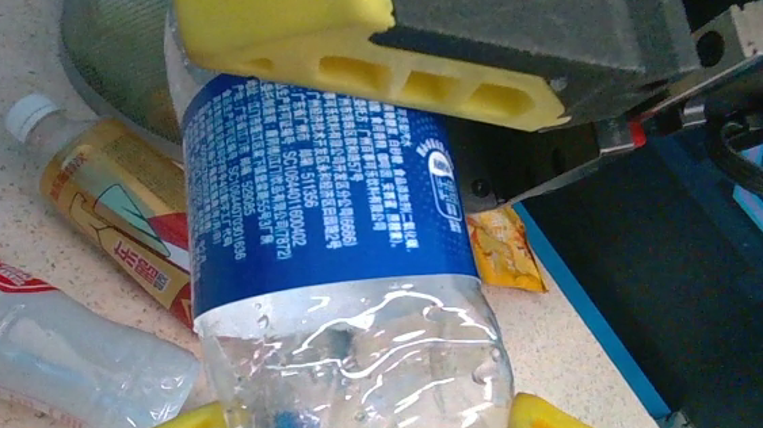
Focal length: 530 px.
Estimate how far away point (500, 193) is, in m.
0.159
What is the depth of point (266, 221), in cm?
8.2
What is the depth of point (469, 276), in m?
0.087
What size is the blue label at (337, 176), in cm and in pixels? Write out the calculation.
Real size: about 4.7 cm
Endpoints: (189, 198), (451, 160)
Size in pixels = sqrt((451 - 189)^2 + (198 - 160)^2) = 265 px
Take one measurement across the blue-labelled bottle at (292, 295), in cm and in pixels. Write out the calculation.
Real size: about 4.7 cm
Endpoints: (196, 318), (470, 255)
Size in pixels = sqrt((470 - 196)^2 + (318 - 255)^2) = 281 px
